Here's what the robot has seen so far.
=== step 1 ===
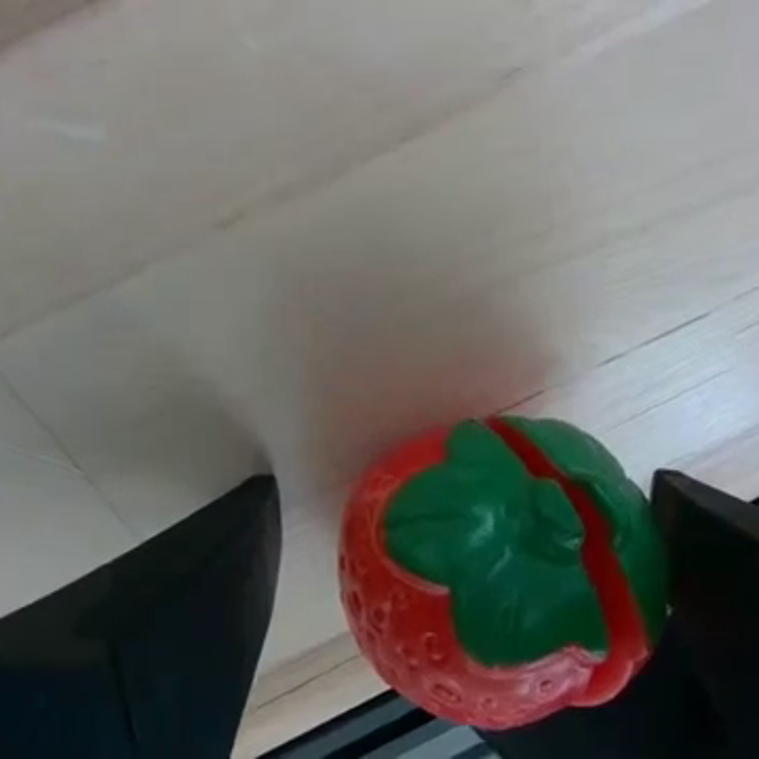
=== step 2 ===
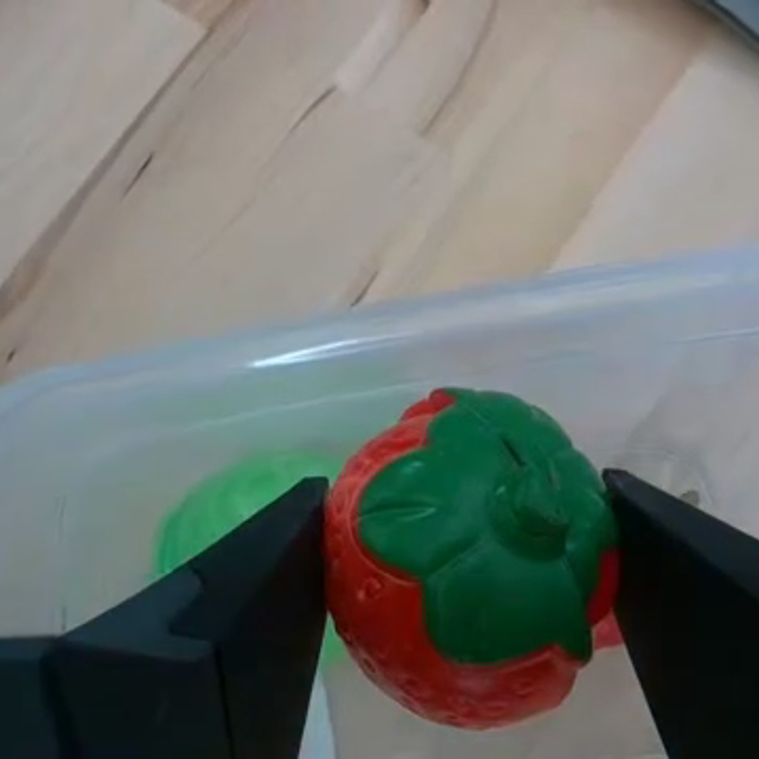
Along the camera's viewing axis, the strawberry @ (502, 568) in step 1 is 3 inches out.
